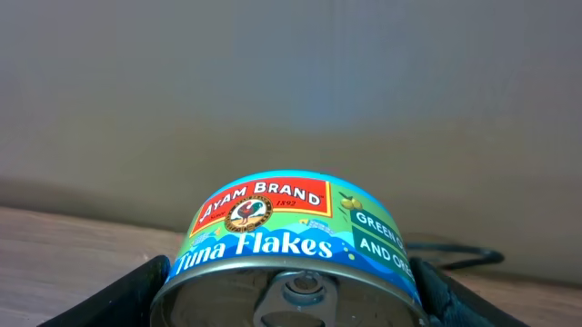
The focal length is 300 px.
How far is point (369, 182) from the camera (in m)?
0.220
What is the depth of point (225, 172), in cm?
25.4
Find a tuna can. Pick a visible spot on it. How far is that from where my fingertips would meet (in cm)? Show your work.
Where the fingertips would meet: pixel (287, 271), depth ~ 9.5 cm
Tuna can: pixel (292, 260), depth ~ 6.6 cm
Ahead = object depth - fingertip depth = 6.6 - 9.5 = -2.9 cm
Right of the fingertips ~ 0.1 cm
Down from the fingertips ~ -1.3 cm
Straight-line distance = sqrt(ahead**2 + right**2 + down**2) = sqrt((-2.9)**2 + 0.1**2 + (-1.3)**2) = 3.2 cm
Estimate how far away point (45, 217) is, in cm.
35.0
